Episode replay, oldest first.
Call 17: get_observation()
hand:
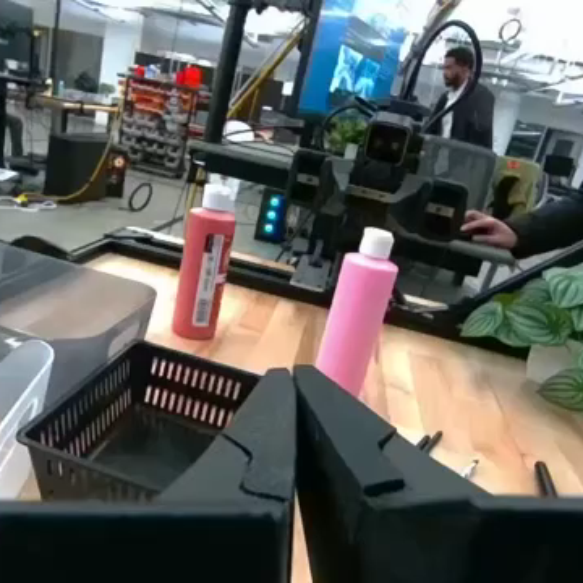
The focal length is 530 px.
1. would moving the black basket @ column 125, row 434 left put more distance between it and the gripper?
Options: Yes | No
Yes
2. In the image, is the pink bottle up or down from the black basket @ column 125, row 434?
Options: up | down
up
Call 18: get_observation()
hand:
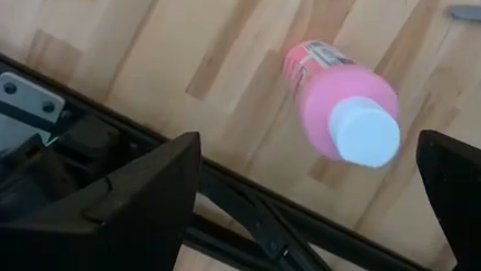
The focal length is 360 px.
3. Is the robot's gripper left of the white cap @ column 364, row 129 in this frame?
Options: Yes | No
Yes
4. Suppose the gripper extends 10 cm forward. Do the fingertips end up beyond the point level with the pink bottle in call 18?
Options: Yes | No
Yes
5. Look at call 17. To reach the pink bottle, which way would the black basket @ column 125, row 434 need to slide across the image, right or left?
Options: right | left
right
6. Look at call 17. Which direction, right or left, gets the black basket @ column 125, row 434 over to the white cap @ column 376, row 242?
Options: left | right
right
